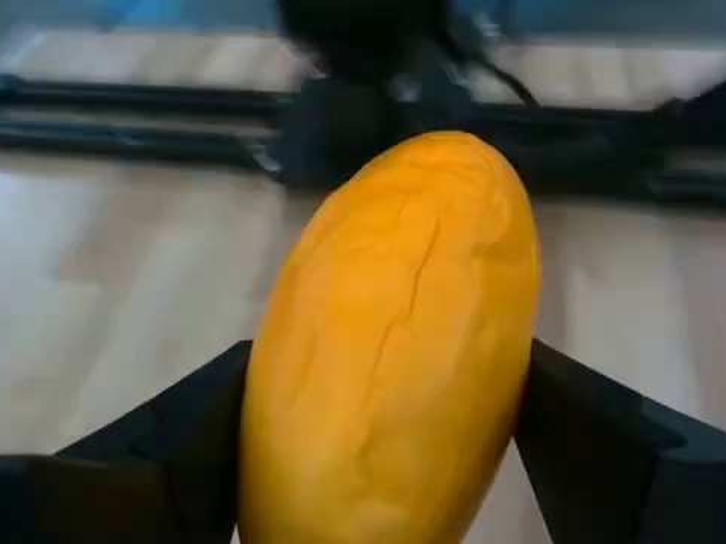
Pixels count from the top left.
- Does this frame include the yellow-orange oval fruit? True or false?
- True.
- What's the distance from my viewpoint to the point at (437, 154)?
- ~97 millimetres.
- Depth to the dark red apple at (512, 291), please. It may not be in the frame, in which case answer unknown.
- unknown
